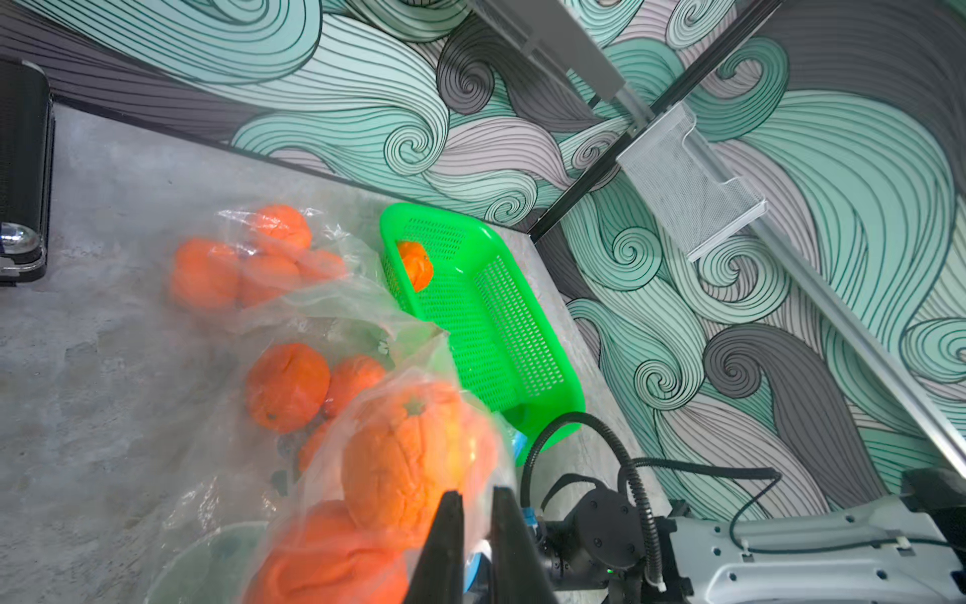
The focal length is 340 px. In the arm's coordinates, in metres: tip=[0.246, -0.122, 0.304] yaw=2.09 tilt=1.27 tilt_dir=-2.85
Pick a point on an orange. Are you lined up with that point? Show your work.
Orange: at (287, 384)
Going straight down, the gripper lands at: (262, 586)
Offset right in the picture ≈ -0.042 m, after correcting for the viewing angle (in raw pixels, the point is right of the landing spot)
Offset up in the picture ≈ 0.131 m
Picture right, in the arm's axes = (cos(yaw), sin(yaw)) = (cos(2.09), sin(2.09)) = (-0.496, 0.868)
Picture up, in the arm's axes = (-sin(yaw), cos(yaw)) = (-0.868, -0.496)
Move = offset right · picture right + offset up · picture up = -0.042 · (-0.496, 0.868) + 0.131 · (-0.868, -0.496) = (-0.093, -0.101) m
Target = tip + move = (0.246, -0.122) + (-0.093, -0.101) = (0.153, -0.223) m
Distance to move = √((-0.093)² + (-0.101)²) = 0.137 m
Lined up (within 0.02 m)? 0.137 ≥ 0.02, so no
